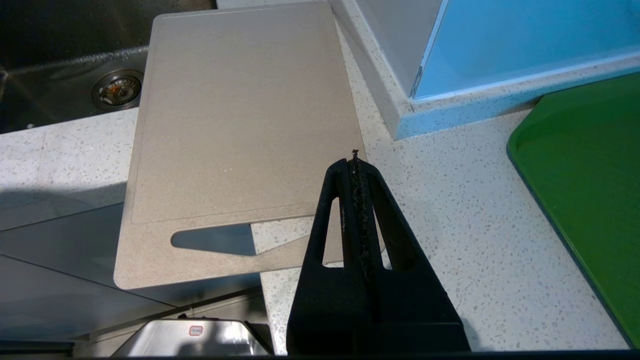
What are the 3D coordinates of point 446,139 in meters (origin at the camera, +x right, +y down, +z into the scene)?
(0.134, -0.047, 0.344)

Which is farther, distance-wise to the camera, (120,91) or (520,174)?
(120,91)

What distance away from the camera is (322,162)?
13.08 inches

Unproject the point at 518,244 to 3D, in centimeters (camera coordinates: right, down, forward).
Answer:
(17.8, 5.7, 28.8)

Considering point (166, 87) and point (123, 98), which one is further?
point (123, 98)

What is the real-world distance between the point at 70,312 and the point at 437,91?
36.63 inches

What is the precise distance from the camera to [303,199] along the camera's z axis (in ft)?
1.033

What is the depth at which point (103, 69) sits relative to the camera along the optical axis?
69.1cm

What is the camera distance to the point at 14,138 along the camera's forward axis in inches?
13.99

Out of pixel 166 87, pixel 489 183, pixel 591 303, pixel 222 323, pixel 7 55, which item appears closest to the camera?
pixel 591 303

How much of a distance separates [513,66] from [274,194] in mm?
266

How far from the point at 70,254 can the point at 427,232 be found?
0.500 m

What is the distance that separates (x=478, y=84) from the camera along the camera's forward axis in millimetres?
320

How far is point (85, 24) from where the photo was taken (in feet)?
2.085

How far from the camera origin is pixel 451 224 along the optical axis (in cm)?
30.1

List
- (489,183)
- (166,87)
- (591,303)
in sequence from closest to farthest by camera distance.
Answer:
(591,303)
(489,183)
(166,87)

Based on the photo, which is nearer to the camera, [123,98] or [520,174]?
[520,174]

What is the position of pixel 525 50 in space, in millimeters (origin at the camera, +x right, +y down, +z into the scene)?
(188, -123, 292)

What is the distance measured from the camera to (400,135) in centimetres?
33.9

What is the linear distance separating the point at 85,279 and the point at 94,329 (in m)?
0.561

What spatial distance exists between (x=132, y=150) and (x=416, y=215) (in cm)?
31.1

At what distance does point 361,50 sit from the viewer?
0.358 meters

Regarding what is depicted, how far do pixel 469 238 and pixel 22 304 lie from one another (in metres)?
0.806
